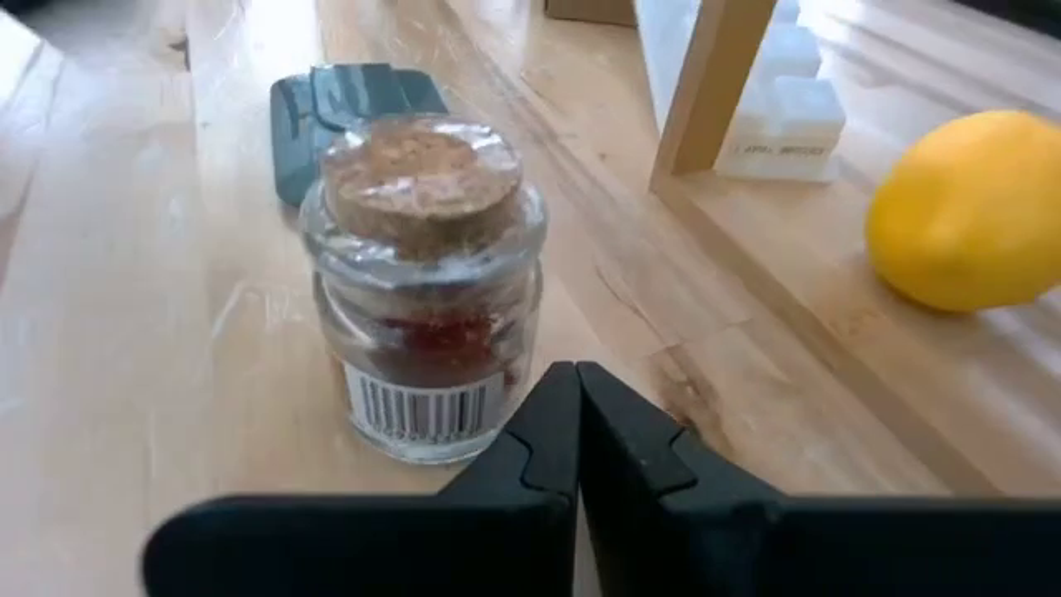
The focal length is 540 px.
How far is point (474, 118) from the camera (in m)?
0.216
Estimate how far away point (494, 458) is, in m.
0.066
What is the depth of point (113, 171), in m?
0.169
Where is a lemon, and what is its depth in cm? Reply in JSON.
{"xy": [972, 209], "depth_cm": 13.1}
